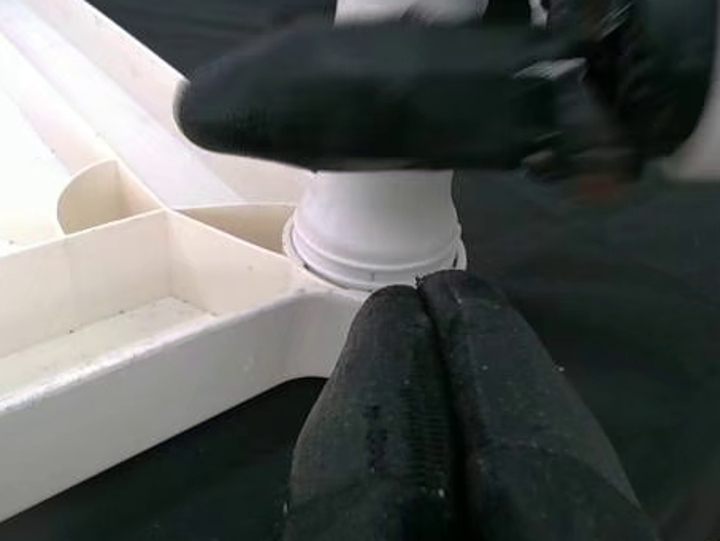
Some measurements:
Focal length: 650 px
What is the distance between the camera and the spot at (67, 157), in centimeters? 26.9 cm
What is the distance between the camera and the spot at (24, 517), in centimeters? 15.7 cm
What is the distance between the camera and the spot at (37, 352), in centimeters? 19.3 cm
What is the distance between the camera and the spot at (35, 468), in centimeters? 15.2 cm
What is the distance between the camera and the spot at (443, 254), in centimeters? 18.9 cm
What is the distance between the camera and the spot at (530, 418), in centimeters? 6.3 cm
